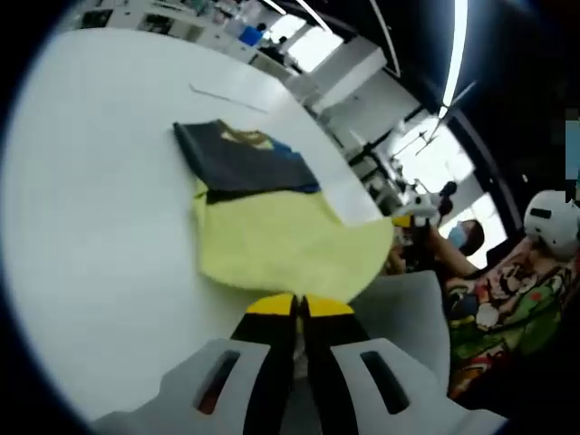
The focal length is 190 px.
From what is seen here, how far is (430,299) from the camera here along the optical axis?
258 mm

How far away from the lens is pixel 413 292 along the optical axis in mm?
296

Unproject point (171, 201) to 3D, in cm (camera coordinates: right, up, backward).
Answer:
(-15.2, 1.4, -19.7)

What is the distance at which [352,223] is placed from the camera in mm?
529

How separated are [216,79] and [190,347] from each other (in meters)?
0.67

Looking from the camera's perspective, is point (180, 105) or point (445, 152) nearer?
point (180, 105)

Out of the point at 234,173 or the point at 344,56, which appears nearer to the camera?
the point at 234,173

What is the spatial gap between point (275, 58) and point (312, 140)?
2.30 m

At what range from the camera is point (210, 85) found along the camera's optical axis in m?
0.42

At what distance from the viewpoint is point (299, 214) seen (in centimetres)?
34.5

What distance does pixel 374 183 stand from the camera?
94.91 inches

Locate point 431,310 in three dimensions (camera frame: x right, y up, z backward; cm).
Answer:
(23.1, -16.8, -23.9)

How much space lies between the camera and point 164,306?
13.2 centimetres

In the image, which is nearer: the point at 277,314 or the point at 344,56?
the point at 277,314

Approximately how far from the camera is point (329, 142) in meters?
0.92

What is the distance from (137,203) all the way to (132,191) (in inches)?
0.69

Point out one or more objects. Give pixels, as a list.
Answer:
- white table (91, 227)
- yellow garment (272, 245)

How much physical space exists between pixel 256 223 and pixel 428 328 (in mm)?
324
